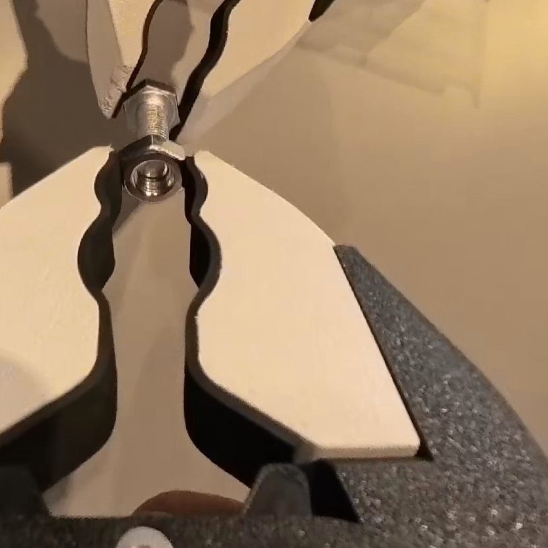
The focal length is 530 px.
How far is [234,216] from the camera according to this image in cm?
10.2

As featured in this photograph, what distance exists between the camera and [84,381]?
2.76 inches

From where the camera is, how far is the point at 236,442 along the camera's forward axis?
0.075 metres

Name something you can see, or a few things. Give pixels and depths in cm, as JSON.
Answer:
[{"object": "hex nut", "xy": [149, 178], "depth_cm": 13.1}]

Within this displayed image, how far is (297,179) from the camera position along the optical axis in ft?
1.173

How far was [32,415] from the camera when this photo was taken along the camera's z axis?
0.214 feet

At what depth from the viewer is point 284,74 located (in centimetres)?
35.1
